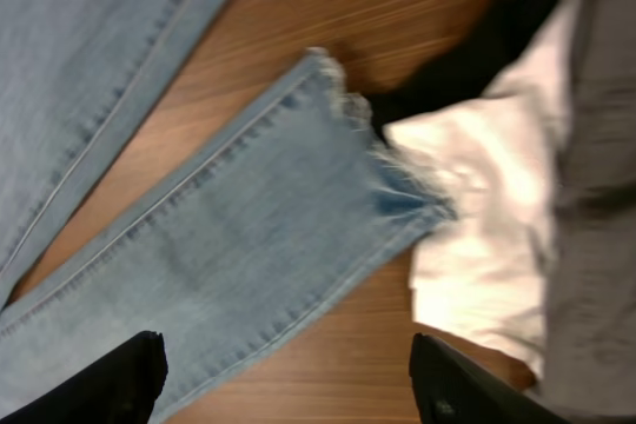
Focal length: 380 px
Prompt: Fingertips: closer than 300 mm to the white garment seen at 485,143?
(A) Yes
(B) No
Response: (A) Yes

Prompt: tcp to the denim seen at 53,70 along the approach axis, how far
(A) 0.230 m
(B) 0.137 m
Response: (A) 0.230 m

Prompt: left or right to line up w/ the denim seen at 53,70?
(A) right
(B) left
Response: (B) left

